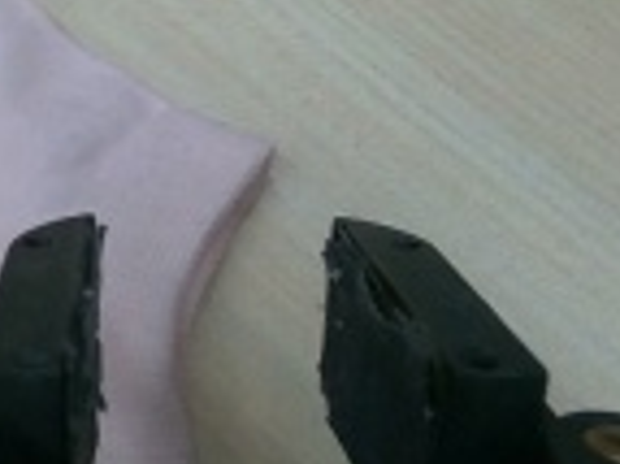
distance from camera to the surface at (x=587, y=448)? 7.3 cm
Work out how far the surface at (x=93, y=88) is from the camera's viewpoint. 14.6 cm
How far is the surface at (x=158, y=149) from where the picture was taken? 13.7 cm
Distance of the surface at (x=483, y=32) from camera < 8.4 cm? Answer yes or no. no
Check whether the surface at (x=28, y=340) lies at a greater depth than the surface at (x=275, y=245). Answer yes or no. no
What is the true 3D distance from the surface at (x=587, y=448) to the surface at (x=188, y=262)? 7.3 cm
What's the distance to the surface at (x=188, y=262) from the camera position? 13.6 cm
